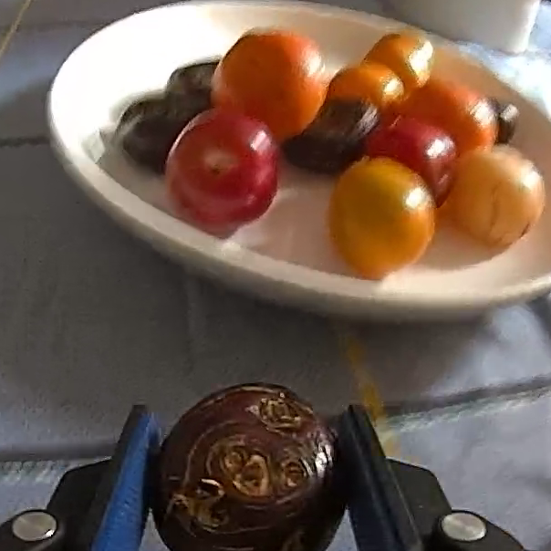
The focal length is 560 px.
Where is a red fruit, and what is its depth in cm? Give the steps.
Location: (221, 174)
Edges: (172, 147), (275, 194)
Apparent span = sqrt((275 - 172)^2 + (194 - 147)^2) = 113 px
True span: about 3.9 cm
Depth = focal length * true span / apparent span = 560 * 3.9 / 113 = 19.3 cm
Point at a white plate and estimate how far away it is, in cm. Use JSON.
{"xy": [165, 42], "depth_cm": 29.2}
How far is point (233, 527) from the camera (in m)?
0.098
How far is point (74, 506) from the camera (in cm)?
8.7
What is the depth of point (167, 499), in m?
0.103
